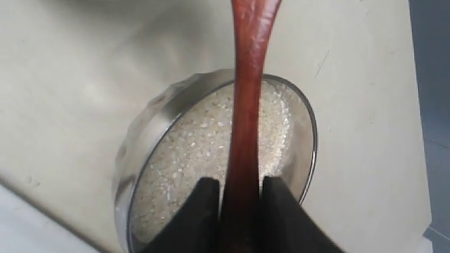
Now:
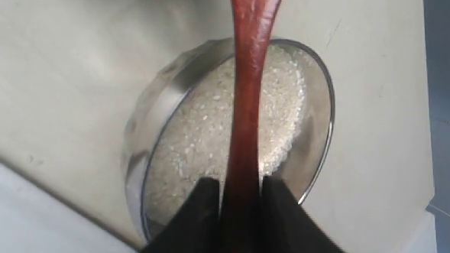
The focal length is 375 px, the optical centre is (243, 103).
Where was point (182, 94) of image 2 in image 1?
[168, 123]
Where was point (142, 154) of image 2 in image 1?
[130, 178]
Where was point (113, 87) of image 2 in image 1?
[108, 114]
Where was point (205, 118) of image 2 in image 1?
[192, 144]
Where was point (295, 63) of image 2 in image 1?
[279, 94]
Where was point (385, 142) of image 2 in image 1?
[377, 168]
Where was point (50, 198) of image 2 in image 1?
[44, 218]
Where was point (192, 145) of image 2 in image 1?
[180, 170]
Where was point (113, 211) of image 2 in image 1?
[105, 232]
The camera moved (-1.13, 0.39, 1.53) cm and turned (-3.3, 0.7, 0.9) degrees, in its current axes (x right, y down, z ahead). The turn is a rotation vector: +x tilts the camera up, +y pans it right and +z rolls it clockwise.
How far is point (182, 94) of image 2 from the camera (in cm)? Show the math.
In image 1: (168, 123)
Lens distortion: small
With the camera's turn undone = (168, 123) rotated by (3.3, -0.7, -0.9) degrees = (163, 103)
Disparity in x = 163 − 182 = -19 px
Pixels from centre = 163 − 243 = -80 px
Depth = (focal length × move right − pixels from centre × move ahead) / disparity = (375 × (-1.13) − (-80) × 1.53) / (-19) = (-423.75 − (-122.4)) / (-19) = -301.35 / (-19) = 15.9 cm
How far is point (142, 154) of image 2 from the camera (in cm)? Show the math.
In image 1: (130, 178)
Lens distortion: small
With the camera's turn undone = (130, 178) rotated by (3.3, -0.7, -0.9) degrees = (127, 158)
Disparity in x = 127 − 142 = -15 px
Pixels from centre = 127 − 243 = -116 px
Depth = (focal length × move right − pixels from centre × move ahead) / disparity = (375 × (-1.13) − (-116) × 1.53) / (-15) = (-423.75 − (-177.48)) / (-15) = -246.27 / (-15) = 16.4 cm
